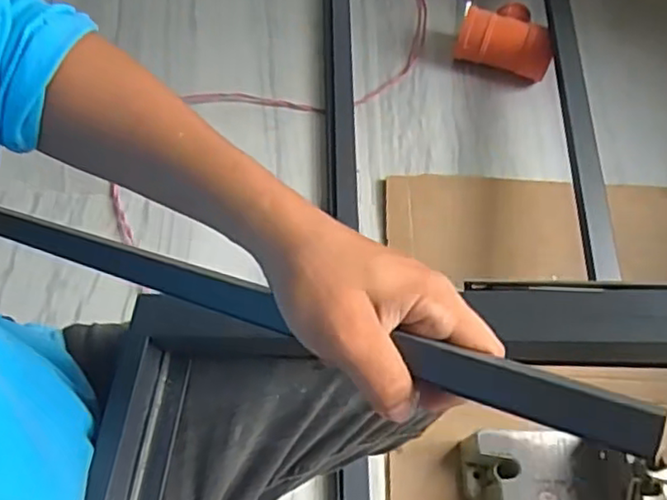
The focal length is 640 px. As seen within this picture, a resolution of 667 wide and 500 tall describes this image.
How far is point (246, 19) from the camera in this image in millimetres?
1207

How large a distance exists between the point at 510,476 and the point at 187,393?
0.46m

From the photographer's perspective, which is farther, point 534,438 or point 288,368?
point 534,438

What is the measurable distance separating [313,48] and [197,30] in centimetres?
25.4

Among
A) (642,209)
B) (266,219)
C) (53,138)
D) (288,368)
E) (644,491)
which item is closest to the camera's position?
(266,219)

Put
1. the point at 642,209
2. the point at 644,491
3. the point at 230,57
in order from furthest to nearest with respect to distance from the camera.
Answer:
1. the point at 230,57
2. the point at 642,209
3. the point at 644,491

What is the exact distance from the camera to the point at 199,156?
330mm

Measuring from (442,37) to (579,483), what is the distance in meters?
0.78

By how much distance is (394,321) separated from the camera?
0.30 m

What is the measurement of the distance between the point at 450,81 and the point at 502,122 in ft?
0.38

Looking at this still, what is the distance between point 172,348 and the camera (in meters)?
0.48

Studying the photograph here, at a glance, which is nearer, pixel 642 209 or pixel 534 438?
pixel 534 438

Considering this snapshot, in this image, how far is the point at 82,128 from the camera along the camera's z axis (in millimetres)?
352

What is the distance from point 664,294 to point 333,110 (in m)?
0.80

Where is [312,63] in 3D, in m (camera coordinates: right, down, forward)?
(-0.038, -0.330, 1.138)

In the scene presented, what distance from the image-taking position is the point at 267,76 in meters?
1.17

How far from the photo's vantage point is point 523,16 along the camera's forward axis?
114.6cm

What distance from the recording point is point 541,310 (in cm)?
40.1

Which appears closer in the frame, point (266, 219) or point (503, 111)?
point (266, 219)

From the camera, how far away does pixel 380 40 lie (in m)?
1.17

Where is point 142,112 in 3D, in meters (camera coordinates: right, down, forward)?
(-0.103, -0.074, 0.340)

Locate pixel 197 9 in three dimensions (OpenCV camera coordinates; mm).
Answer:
(-262, -463, 1223)

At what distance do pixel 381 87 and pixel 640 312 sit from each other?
32.08 inches
